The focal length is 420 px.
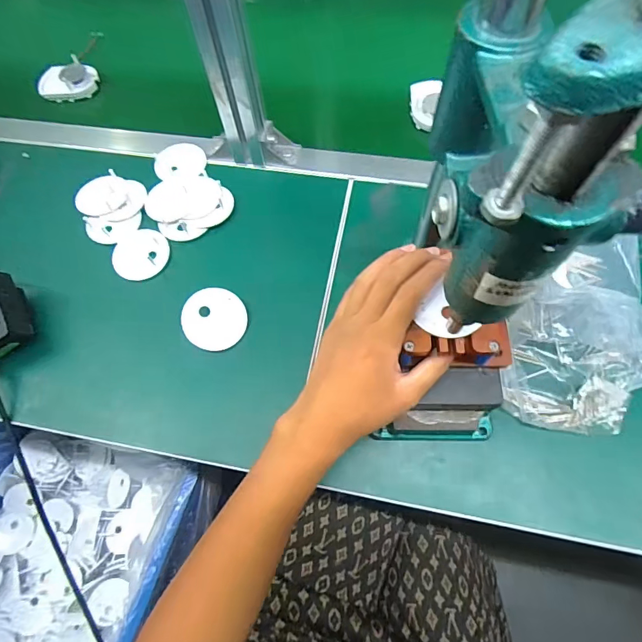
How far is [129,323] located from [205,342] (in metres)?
0.087

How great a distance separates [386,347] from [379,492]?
0.488 ft

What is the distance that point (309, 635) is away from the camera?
0.425m

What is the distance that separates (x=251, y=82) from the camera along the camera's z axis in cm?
42.3

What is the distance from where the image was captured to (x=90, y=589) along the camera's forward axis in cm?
64.4

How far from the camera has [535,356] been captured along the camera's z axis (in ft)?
1.330

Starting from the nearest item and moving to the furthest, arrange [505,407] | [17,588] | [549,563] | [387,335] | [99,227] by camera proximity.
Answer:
1. [387,335]
2. [505,407]
3. [99,227]
4. [17,588]
5. [549,563]

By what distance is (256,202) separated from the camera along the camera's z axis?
1.650 feet

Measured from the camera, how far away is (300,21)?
0.809m

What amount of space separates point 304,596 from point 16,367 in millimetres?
375

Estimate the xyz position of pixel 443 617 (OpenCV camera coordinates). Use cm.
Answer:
(12.9, 31.2, 44.4)

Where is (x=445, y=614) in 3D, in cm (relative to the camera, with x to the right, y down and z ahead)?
(13.1, 31.0, 44.5)

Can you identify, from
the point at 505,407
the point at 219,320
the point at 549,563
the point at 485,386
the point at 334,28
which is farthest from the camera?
the point at 549,563

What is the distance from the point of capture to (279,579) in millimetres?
451

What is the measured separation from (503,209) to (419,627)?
468 mm

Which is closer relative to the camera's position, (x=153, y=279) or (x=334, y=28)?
(x=153, y=279)

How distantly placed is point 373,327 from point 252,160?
316 millimetres

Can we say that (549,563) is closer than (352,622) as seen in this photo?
No

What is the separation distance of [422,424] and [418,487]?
58 mm

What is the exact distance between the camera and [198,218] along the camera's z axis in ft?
1.577

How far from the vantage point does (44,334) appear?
43.3cm

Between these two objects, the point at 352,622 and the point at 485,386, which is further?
the point at 352,622

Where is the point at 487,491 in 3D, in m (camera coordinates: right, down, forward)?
(0.142, 0.145, 0.360)
